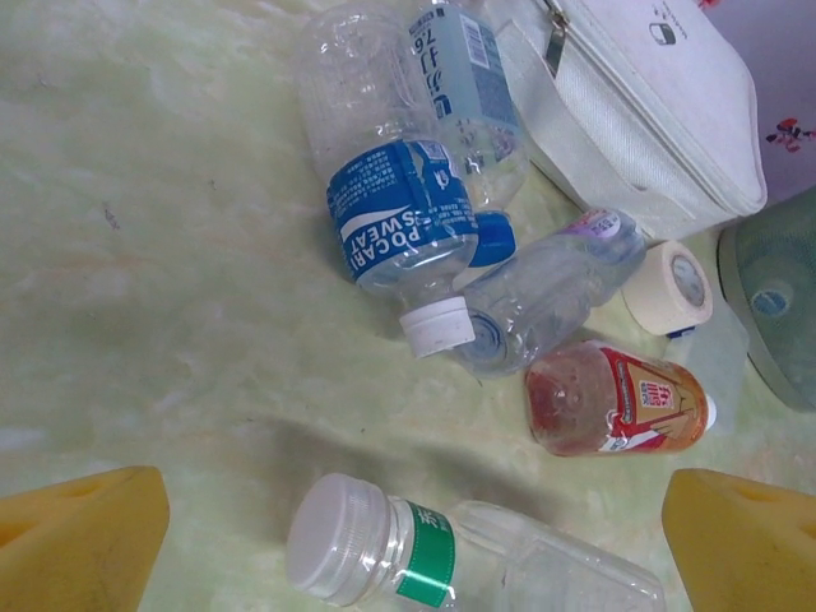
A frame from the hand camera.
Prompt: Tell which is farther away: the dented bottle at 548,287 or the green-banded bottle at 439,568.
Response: dented bottle

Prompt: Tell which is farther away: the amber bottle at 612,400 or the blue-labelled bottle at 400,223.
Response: amber bottle

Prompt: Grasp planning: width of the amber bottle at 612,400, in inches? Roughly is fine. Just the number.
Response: 2

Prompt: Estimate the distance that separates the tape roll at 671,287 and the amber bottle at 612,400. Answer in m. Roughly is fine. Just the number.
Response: 0.16

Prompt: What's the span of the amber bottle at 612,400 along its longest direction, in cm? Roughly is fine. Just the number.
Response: 11

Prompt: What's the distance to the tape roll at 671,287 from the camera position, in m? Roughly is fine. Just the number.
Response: 0.36

